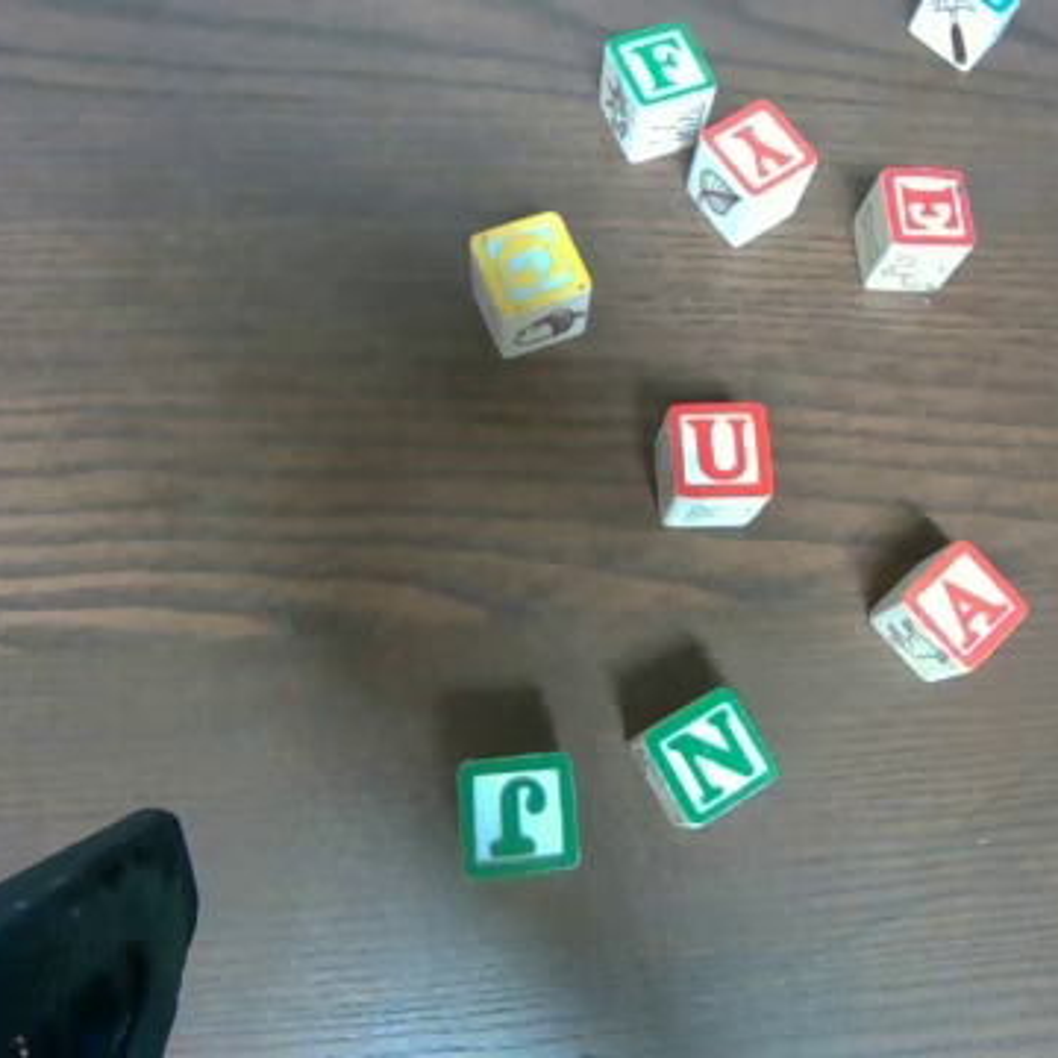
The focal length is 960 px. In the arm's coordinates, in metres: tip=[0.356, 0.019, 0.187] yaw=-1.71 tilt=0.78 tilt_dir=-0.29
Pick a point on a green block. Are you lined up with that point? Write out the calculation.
Green block: at (515, 789)
Where the gripper would land if lowered vertically: (552, 851)
Offset right in the picture ≈ -0.010 m
Offset up in the picture ≈ 0.016 m
Picture right, in the arm's axes = (cos(yaw), sin(yaw)) = (cos(-1.71), sin(-1.71)) = (-0.139, -0.990)
Picture up, in the arm's axes = (-sin(yaw), cos(yaw)) = (0.990, -0.139)
Move = offset right × picture right + offset up × picture up = -0.010 × (-0.139, -0.990) + 0.016 × (0.990, -0.139) = (0.017, 0.008) m
Target = tip + move = (0.356, 0.019) + (0.017, 0.008) = (0.373, 0.027) m
Length of the move = √(0.017² + 0.008²) = 0.019 m
Lined up (within 0.02 m)? 0.019 < 0.02, so yes
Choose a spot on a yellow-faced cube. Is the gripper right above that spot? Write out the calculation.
Yellow-faced cube: at (521, 254)
Where the gripper would land if lowered vertically: (552, 851)
Offset right in the picture ≈ -0.018 m
Offset up in the picture ≈ 0.176 m
Picture right, in the arm's axes = (cos(yaw), sin(yaw)) = (cos(-1.71), sin(-1.71)) = (-0.139, -0.990)
Picture up, in the arm's axes = (-sin(yaw), cos(yaw)) = (0.990, -0.139)
Move = offset right × picture right + offset up × picture up = -0.018 × (-0.139, -0.990) + 0.176 × (0.990, -0.139) = (0.177, -0.007) m
Target = tip + move = (0.356, 0.019) + (0.177, -0.007) = (0.533, 0.012) m
Length of the move = √(0.177² + (-0.007)²) = 0.177 m
Lined up (within 0.02 m)? 0.177 ≥ 0.02, so no
